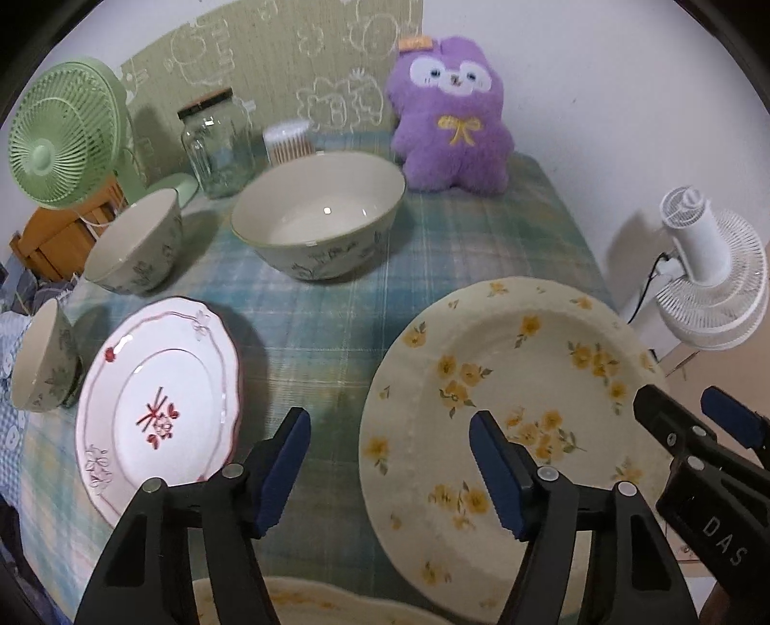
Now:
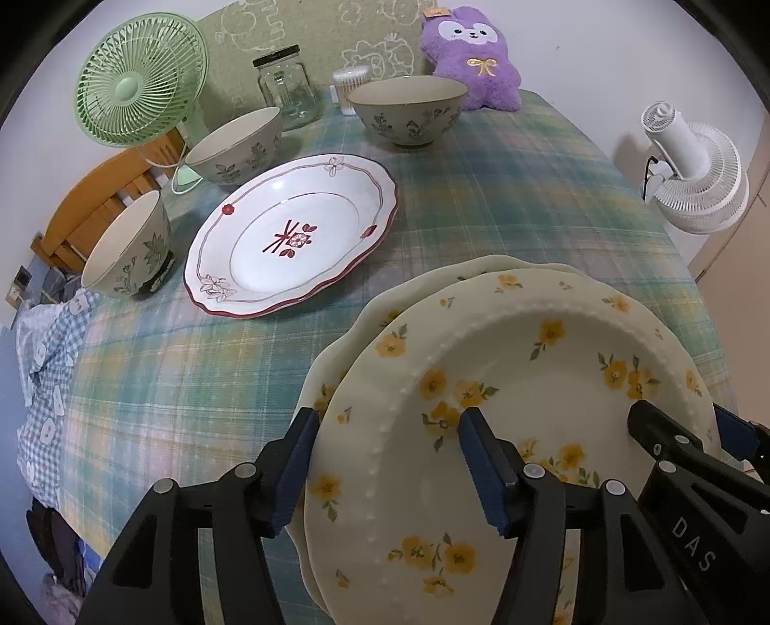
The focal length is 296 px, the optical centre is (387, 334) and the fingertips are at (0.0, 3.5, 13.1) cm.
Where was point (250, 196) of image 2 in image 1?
[129, 340]
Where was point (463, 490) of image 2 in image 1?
out of view
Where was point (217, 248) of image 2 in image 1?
[101, 407]
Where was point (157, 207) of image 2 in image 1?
[52, 337]
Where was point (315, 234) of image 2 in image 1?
[176, 426]
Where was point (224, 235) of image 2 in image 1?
[106, 389]
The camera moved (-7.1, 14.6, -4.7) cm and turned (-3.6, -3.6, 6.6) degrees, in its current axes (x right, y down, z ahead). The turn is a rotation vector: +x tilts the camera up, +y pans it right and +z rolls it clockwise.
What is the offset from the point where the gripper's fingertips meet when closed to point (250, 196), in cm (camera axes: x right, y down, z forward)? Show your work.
Match in image 1: (129, 340)
Lens distortion: too large to triangulate
Depth by eye ≈ 23.3 cm
Right of the camera ≈ -12.8 cm
Down from the camera ≈ -13.0 cm
From the fingertips = (right, down, depth) - fingertips = (-12.8, -13.0, 23.3) - (0.0, 3.5, 13.1) = (-12.8, -16.5, 10.2) cm
Between the fingers? no
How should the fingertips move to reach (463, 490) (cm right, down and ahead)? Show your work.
Match in image 1: out of view, so can't triangulate
Depth by eye ≈ 11.5 cm
Right of the camera ≈ 3.3 cm
Down from the camera ≈ 6.9 cm
From the fingertips = (right, down, depth) - fingertips = (3.3, 6.9, 11.5) - (0.0, 3.5, 13.1) = (3.3, 3.4, -1.6) cm
Between the fingers? no
